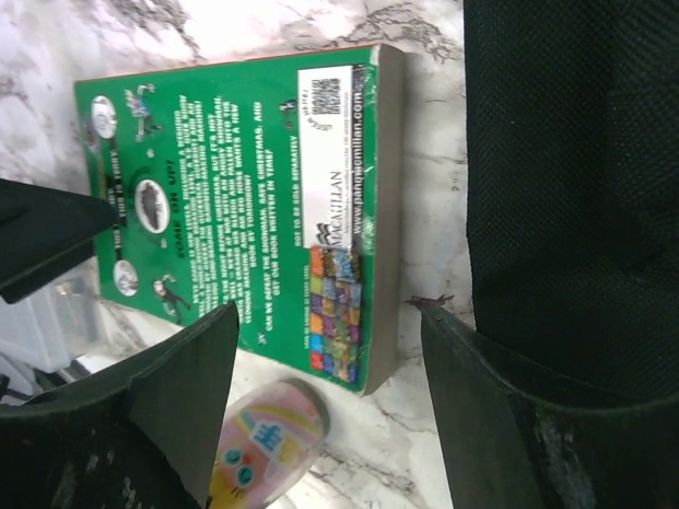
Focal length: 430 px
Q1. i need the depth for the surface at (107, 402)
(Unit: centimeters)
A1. 7.0

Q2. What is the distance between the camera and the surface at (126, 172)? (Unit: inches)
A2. 9.2

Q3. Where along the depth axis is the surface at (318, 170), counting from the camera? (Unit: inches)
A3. 6.4

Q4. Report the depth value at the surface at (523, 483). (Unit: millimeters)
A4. 63

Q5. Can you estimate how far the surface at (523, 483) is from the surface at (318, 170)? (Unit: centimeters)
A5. 12.4

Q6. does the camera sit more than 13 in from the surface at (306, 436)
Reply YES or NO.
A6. NO

